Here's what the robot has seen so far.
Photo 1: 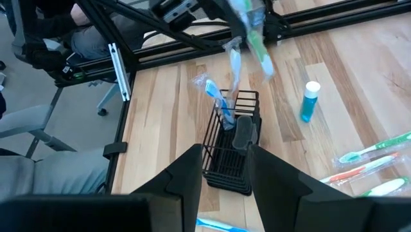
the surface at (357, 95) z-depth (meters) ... 0.415
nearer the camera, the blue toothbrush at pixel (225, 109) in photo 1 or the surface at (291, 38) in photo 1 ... blue toothbrush at pixel (225, 109) in photo 1
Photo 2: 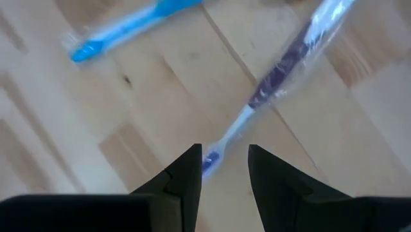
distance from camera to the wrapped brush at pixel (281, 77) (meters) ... 0.138
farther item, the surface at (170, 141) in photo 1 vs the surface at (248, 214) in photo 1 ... surface at (170, 141) in photo 1
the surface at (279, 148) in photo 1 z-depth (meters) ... 0.398
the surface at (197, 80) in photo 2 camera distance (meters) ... 0.149
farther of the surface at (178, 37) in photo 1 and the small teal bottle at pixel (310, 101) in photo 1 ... surface at (178, 37) in photo 1
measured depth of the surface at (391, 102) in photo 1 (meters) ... 0.390
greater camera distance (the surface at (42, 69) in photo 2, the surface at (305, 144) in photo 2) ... surface at (42, 69) in photo 2
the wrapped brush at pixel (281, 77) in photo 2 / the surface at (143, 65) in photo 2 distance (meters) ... 0.098
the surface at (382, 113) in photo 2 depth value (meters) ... 0.129
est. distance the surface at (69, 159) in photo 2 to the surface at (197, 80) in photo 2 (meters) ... 0.131
